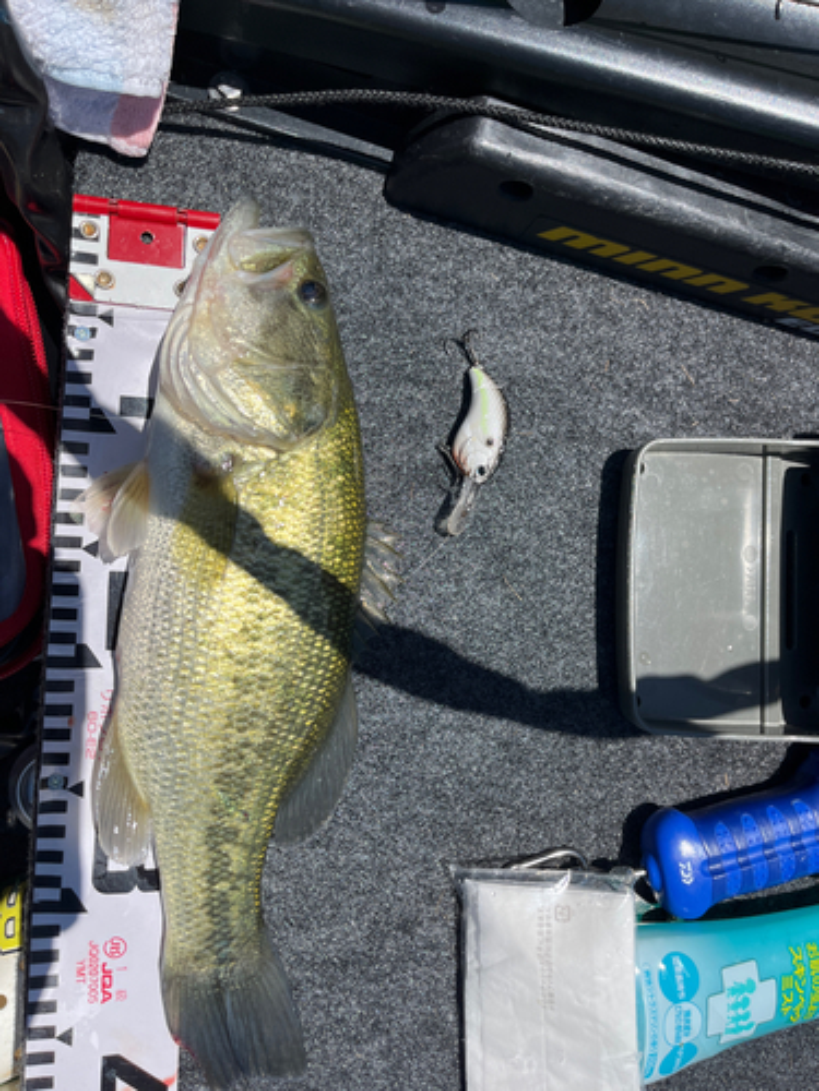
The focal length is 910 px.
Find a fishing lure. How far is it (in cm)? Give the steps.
Position in the image: (472, 444)
Edge pixels: (453, 535), (470, 332)
Size in the image = sqrt((470 - 453)^2 + (535 - 332)^2) = 204 px
Real size: about 9.2 cm
Depth = focal length * real size / size in the image = 910 * 9.2 / 204 = 41.0 cm
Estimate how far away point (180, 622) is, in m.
0.304
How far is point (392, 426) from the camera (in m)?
0.415
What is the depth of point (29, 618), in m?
0.362
